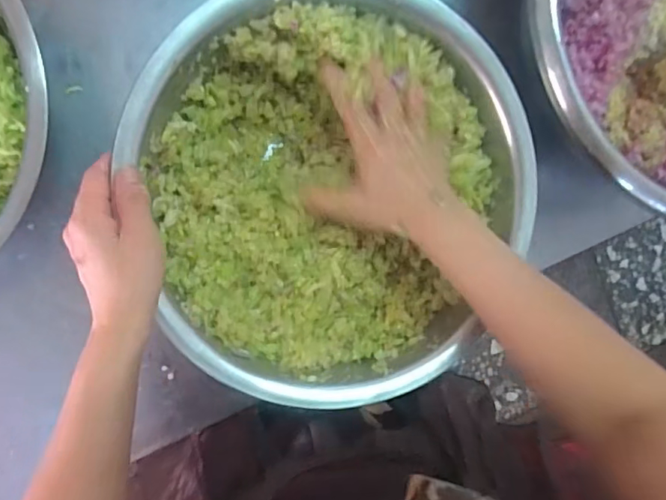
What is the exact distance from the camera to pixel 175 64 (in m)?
0.377

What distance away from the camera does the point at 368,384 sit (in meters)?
0.429

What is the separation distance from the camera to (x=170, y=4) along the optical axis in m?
0.458

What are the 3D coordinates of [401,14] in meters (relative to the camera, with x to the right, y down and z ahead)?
(0.055, -0.193, 0.422)

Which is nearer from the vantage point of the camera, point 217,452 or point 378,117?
point 378,117

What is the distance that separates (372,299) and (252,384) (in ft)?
0.434

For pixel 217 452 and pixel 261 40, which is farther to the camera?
pixel 217 452

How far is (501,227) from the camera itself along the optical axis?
0.462m

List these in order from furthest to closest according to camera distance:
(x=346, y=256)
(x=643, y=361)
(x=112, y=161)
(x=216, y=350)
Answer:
(x=346, y=256), (x=216, y=350), (x=112, y=161), (x=643, y=361)

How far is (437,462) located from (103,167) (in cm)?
31.0

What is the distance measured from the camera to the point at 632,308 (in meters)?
1.472

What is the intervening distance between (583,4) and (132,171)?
16.37 inches

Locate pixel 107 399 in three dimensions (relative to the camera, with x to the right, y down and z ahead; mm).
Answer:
(-148, 98, 327)

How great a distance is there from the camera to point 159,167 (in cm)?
42.0

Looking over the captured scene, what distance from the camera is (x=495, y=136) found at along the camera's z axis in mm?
452

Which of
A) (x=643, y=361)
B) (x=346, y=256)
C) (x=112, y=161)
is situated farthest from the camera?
(x=346, y=256)

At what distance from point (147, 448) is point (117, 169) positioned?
0.285 m

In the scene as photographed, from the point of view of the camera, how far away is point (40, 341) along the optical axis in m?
0.478

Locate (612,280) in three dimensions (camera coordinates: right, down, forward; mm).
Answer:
(785, 87, 1453)

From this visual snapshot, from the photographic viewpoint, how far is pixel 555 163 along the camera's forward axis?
550 millimetres

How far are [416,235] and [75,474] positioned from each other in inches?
11.46

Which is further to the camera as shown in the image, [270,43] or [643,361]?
[270,43]

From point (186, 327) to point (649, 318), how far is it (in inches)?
59.08
